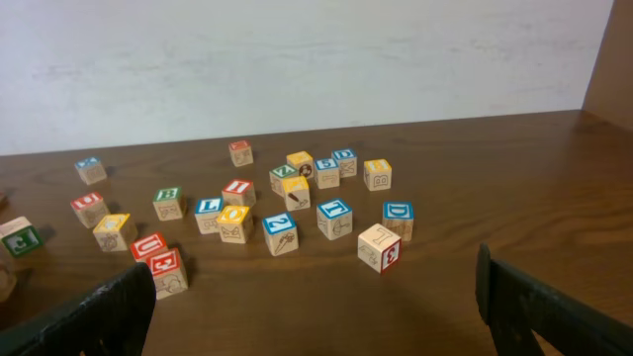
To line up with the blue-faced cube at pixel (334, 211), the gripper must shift right.
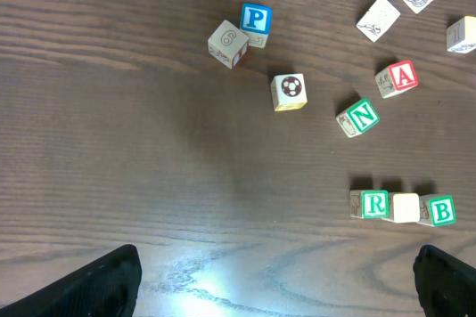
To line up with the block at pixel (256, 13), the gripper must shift left.
